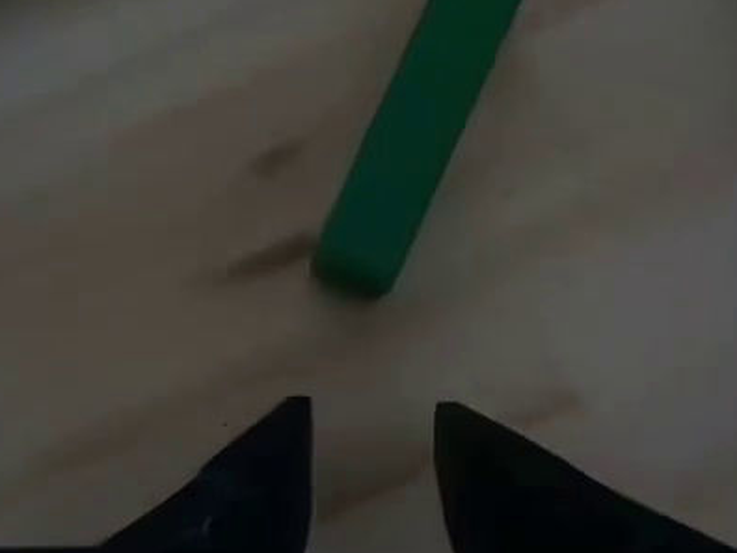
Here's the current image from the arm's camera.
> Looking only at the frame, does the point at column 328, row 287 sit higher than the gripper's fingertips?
yes
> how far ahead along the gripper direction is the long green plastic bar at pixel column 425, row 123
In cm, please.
2.5 centimetres
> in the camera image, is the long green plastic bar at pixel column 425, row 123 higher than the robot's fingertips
yes
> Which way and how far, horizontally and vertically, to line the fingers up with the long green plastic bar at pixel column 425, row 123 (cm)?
0.9 centimetres to the right and 5.0 centimetres up
